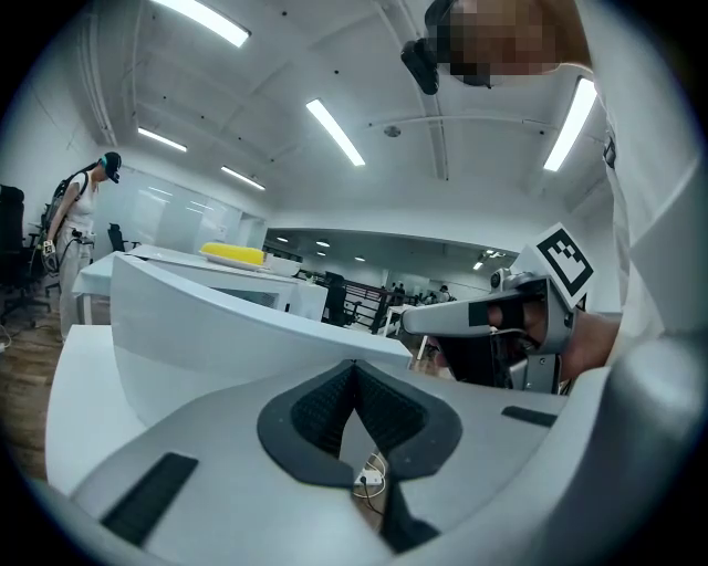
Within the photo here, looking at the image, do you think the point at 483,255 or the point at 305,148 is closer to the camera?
the point at 305,148

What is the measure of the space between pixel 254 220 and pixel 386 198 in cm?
434.2

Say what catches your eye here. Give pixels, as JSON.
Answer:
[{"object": "door", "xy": [220, 326]}]

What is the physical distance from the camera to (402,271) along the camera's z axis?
5177mm

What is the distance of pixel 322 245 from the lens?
555.4 centimetres

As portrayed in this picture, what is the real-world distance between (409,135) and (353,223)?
80.98 inches

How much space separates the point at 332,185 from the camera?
393.9cm

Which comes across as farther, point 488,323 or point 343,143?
point 343,143

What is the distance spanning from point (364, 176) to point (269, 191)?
3.51 meters

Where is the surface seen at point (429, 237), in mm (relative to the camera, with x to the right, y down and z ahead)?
(1399, -804, 2856)

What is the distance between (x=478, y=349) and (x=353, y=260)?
17.142ft

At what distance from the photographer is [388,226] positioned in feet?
10.62

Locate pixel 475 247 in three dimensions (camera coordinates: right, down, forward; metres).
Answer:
(2.122, -0.591, 2.514)

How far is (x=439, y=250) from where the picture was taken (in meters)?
4.79

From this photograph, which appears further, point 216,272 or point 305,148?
point 305,148

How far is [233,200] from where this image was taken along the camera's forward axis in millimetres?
4143

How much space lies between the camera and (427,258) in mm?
4941

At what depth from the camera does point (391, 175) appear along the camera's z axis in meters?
3.22
